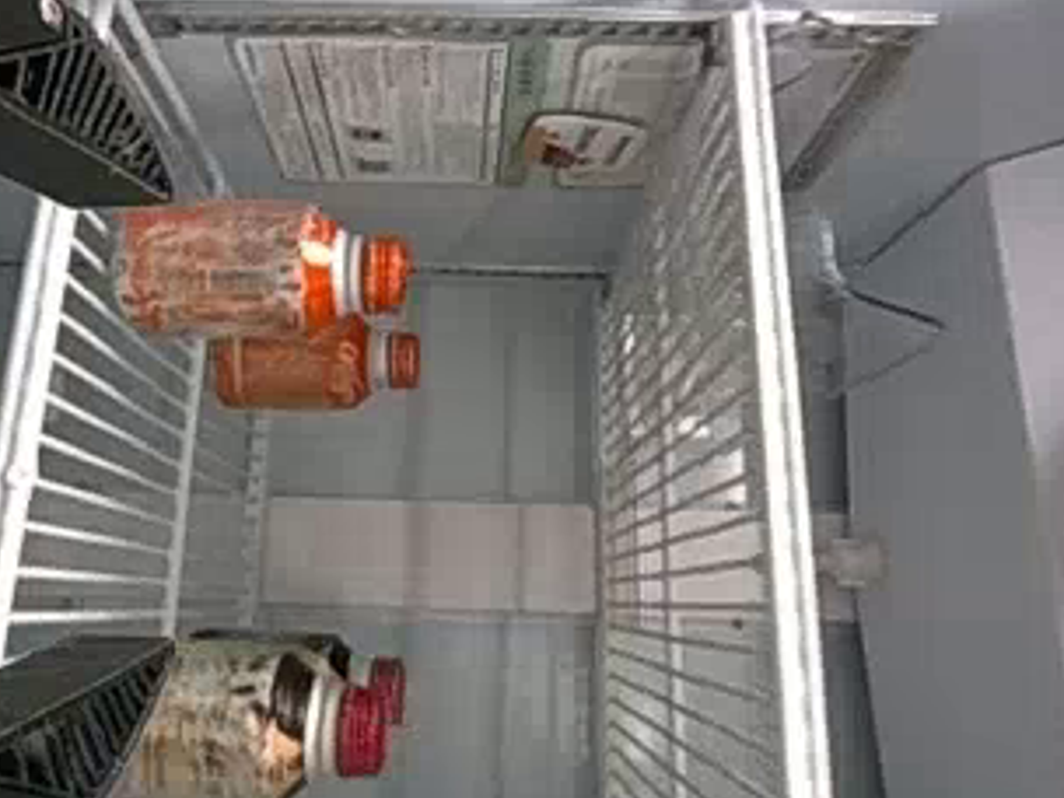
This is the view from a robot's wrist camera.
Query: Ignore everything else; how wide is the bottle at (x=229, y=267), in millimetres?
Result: 60 mm or so.
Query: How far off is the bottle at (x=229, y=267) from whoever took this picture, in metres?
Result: Roughly 0.337 m from the viewpoint.
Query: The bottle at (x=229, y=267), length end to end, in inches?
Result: Probably 5.2 in.
